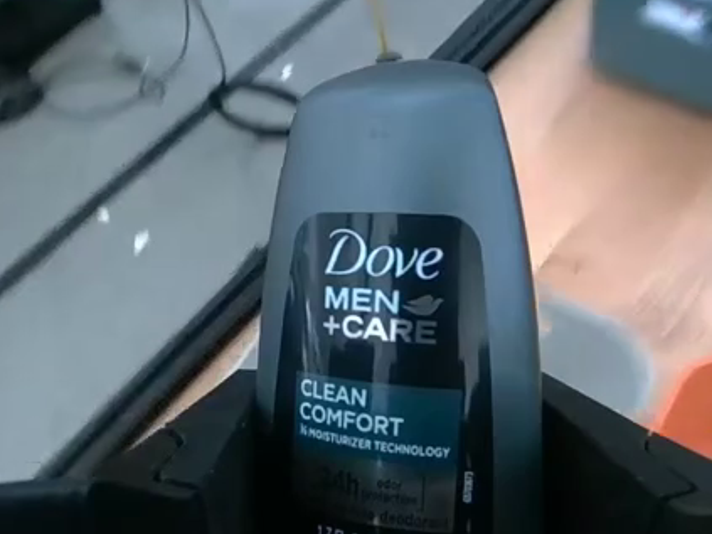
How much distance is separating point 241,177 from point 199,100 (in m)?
0.384

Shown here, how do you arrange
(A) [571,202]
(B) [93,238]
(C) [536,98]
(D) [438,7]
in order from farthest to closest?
(D) [438,7]
(B) [93,238]
(C) [536,98]
(A) [571,202]

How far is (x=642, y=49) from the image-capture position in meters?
0.353

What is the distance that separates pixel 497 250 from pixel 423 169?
1.5 centimetres

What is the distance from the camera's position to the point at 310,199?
0.273ft

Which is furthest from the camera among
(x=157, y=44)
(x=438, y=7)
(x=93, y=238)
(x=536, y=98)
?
(x=157, y=44)

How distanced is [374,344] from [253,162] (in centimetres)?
151.8

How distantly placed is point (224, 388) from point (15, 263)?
1.660m

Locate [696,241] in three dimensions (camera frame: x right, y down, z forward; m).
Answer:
(0.189, -0.014, 0.307)

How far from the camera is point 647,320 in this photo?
0.286 metres

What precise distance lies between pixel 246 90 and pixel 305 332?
5.734ft

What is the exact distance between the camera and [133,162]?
160.9cm

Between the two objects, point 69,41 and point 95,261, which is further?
point 69,41

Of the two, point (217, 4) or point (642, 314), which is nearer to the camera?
point (642, 314)

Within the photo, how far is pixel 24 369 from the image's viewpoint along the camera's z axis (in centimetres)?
129.2

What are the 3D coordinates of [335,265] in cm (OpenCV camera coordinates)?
(-0.3, 0.0, 7.8)

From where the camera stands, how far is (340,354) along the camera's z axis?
7.6cm

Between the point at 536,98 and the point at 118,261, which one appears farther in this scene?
the point at 118,261

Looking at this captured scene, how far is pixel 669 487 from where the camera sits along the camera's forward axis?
0.059m

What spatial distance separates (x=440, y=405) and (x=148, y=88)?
1.943m

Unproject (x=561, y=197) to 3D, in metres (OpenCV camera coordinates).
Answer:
(0.124, -0.042, 0.335)

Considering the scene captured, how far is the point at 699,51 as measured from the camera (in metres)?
0.328

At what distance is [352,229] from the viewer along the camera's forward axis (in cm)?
7.8
